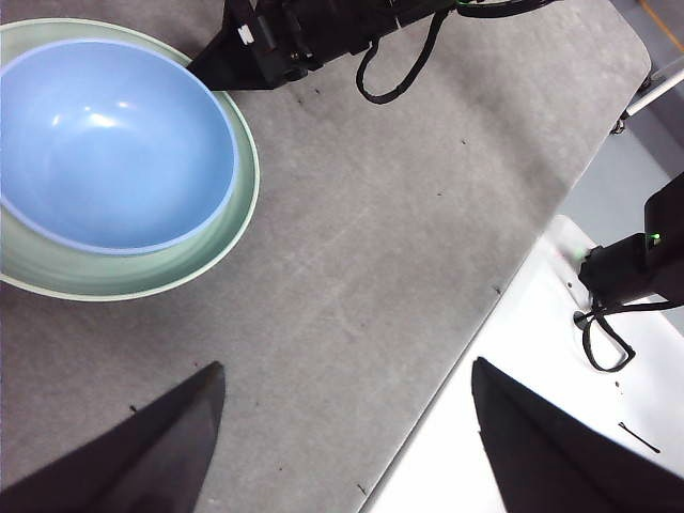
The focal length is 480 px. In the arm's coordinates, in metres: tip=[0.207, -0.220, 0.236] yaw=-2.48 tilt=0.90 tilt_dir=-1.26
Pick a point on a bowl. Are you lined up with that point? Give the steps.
Bowl: at (112, 144)
Spot straight below the gripper: (214, 453)
Gap right in the image ~ -0.093 m
Gap up in the image ~ 0.184 m
Image right, in the arm's axes = (cos(yaw), sin(yaw)) = (cos(-2.48), sin(-2.48)) = (-0.789, -0.614)
Image up, in the arm's axes = (-sin(yaw), cos(yaw)) = (0.614, -0.789)
Move = gap right * image right + gap up * image up = -0.093 * (-0.789, -0.614) + 0.184 * (0.614, -0.789) = (0.186, -0.088) m
Goal = tip + move = (0.207, -0.220) + (0.186, -0.088) = (0.393, -0.308) m
Length of the move = sqrt(0.186**2 + (-0.088)**2) = 0.206 m
Lined up (within 0.02 m)? 0.206 >= 0.02, so no
